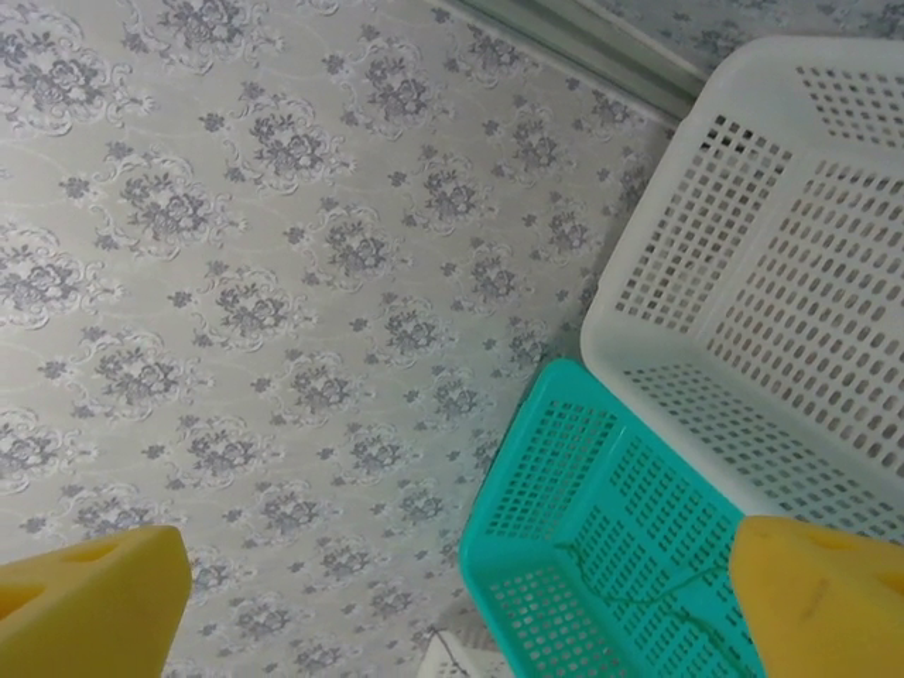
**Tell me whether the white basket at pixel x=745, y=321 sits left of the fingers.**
No.

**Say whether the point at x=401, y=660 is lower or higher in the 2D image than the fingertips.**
In the 2D image, the point at x=401, y=660 appears lower than the fingertips.

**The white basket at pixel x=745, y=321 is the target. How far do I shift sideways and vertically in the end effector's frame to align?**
Move 23.8cm right and 10.6cm down.

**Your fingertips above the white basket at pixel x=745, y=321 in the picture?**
No.

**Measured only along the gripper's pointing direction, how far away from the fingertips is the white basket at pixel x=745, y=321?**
It's 34.2cm.

